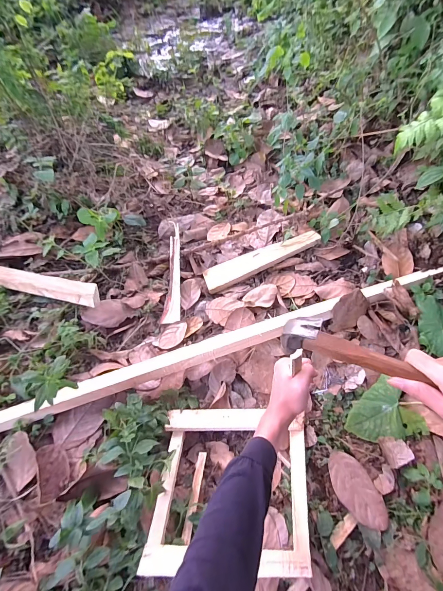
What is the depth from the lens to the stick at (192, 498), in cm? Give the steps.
Edge pixels: (203, 451), (185, 544)
Physical span across the view ≈ 17.9 cm
Span in the image = sqrt((203 - 185)^2 + (544 - 451)^2) = 95 px
Focal length ≈ 290 px
Distance = focal length * physical span / span in the image = 290 * 17.9 / 95 = 54.6 cm
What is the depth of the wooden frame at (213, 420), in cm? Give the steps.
Edge pixels: (137, 567), (312, 566)
Physical span across the view ≈ 32.1 cm
Span in the image = sqrt((312 - 137)^2 + (567 - 566)^2) = 175 px
Distance = focal length * physical span / span in the image = 290 * 32.1 / 175 = 53.2 cm
